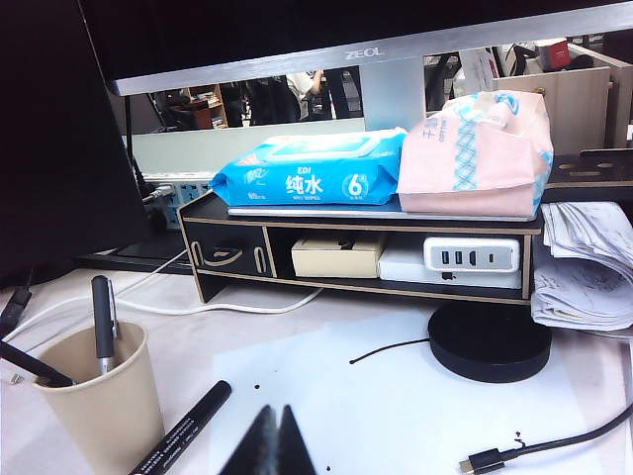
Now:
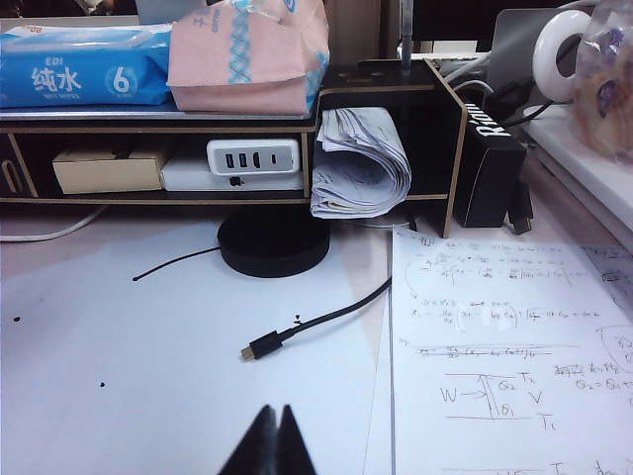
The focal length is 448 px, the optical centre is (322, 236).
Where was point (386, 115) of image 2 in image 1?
[620, 213]
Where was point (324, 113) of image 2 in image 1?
[545, 208]
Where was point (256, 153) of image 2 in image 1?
[473, 252]
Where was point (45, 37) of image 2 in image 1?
[294, 146]
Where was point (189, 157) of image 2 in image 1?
[403, 249]
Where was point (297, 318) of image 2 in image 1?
[517, 435]
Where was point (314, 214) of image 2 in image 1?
[535, 320]
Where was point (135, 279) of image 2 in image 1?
[351, 362]
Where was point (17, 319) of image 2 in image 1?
[257, 386]
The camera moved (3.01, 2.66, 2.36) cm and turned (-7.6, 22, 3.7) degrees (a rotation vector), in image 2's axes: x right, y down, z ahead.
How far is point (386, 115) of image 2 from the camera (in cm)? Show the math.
In image 1: (620, 213)
Lens distortion: small
Without the rotation = (620, 213) rotated by (7.6, -22, -3.7) degrees = (413, 148)
Shift in y = 148 - 115 = 33 px
Pixels from centre = 148 - 236 = -88 px
Depth = (focal length × move down - pixels from centre × move ahead) / shift = (448 × 2.66 - (-88) × 2.36) / 33 = (1191.68 - (-207.68)) / 33 = 1399.36 / 33 = 42.4 cm
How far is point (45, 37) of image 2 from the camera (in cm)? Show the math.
In image 1: (294, 146)
Lens distortion: small
Without the rotation = (294, 146) rotated by (7.6, -22, -3.7) degrees = (93, 76)
Shift in x = 93 - 45 = 48 px
Pixels from centre = 93 - 322 = -229 px
Depth = (focal length × move right - pixels from centre × move ahead) / shift = (448 × 3.01 - (-229) × 2.36) / 48 = (1348.48 - (-540.44)) / 48 = 1888.92 / 48 = 39.4 cm
